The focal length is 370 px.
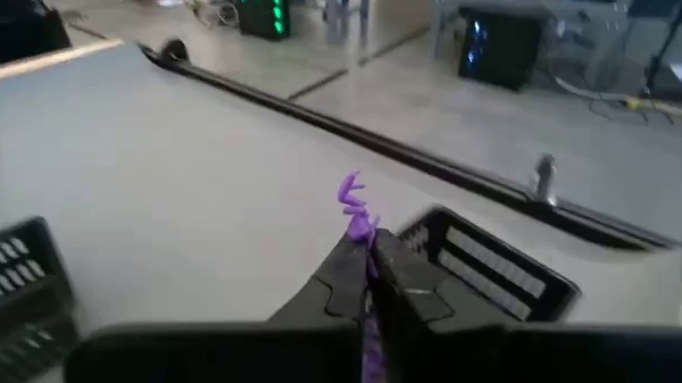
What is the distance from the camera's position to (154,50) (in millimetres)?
682

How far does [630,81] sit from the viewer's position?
9.203 ft

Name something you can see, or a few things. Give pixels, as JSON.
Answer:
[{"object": "purple trinket", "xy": [356, 213]}]

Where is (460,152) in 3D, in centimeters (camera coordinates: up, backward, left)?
(21.3, -204.3, -66.0)

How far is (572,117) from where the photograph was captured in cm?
240.9

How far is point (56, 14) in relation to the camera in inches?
82.42

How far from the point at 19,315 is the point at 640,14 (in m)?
3.524

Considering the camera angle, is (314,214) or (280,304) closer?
(280,304)

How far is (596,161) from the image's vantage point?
2025mm

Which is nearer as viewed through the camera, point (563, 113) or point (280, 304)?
point (280, 304)

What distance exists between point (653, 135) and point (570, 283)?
2683 mm

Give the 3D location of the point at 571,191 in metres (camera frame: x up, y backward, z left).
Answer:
(0.000, -1.815, -1.124)

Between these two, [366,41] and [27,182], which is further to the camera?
[366,41]

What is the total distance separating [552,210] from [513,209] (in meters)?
0.035

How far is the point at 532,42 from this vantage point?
253.5 cm

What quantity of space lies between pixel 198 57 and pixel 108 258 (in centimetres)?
321.3

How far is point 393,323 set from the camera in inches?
3.28

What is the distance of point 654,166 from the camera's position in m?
1.997
